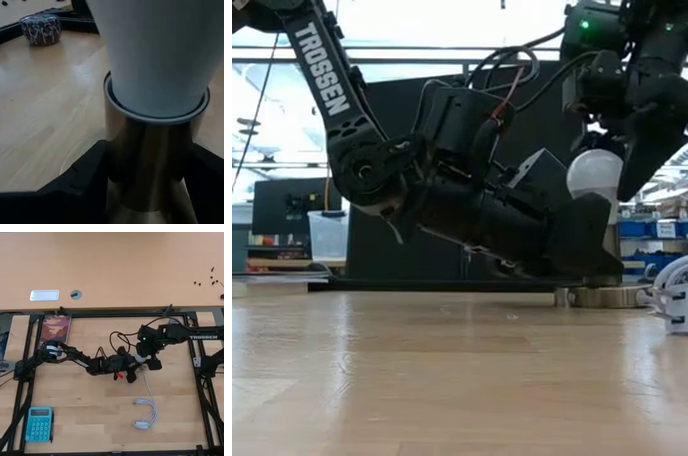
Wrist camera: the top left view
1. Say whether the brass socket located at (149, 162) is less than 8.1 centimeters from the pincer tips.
yes
